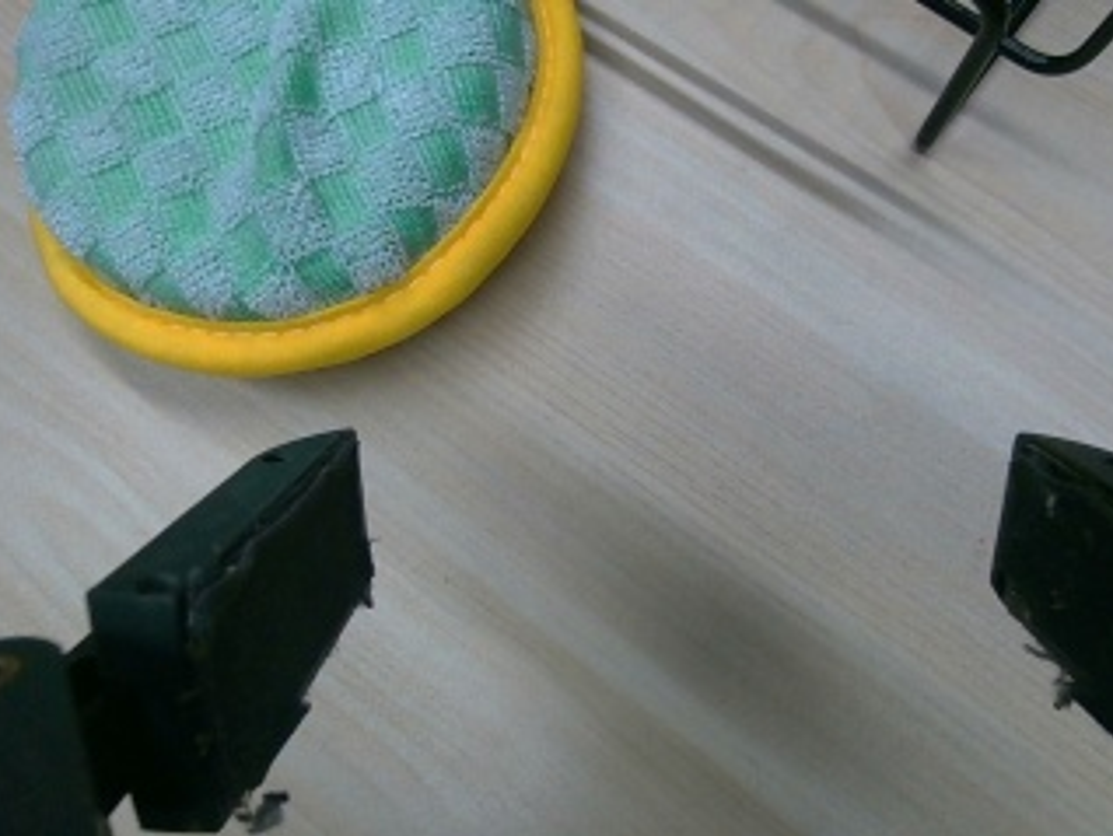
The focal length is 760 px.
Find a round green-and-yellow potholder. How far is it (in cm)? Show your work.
Pixel: (292, 152)
Opposite edges: (26, 187), (551, 187)
Span in the image = 551 - 26 = 525 px
True span ≈ 9.9 cm
Depth = focal length · true span / span in the image = 760 · 9.9 / 525 = 14.3 cm
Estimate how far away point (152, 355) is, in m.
0.144
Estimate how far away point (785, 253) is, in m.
0.163
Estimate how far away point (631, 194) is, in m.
0.167
